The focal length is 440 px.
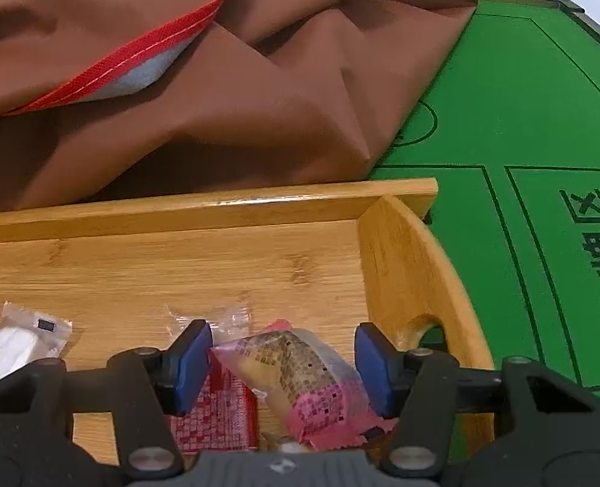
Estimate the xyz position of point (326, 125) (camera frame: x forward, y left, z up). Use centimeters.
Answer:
(20.3, -1.3, 5.5)

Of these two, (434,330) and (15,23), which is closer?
(434,330)

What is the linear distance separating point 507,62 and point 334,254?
0.30 m

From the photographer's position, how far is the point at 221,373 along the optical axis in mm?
168

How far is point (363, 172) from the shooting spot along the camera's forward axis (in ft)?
0.74

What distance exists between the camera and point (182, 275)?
0.699ft

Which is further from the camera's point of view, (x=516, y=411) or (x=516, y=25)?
(x=516, y=25)

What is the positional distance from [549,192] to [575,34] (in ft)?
1.14

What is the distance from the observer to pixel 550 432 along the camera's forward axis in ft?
0.19

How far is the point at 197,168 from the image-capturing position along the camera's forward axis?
220 mm

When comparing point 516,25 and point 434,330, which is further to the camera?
point 516,25

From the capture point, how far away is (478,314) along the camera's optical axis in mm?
198

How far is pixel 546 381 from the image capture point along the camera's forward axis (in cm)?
7.8

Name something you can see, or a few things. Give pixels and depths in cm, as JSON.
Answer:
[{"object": "pink wrapped cake", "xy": [320, 387], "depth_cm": 12.7}, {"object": "green table", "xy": [589, 140], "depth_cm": 28.5}, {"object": "red checked packet", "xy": [217, 409], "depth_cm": 15.8}]

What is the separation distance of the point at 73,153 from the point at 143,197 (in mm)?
46

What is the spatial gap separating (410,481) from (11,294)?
237 millimetres

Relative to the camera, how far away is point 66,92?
185mm

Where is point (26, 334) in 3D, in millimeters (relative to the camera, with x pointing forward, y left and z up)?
(173, 123, -43)
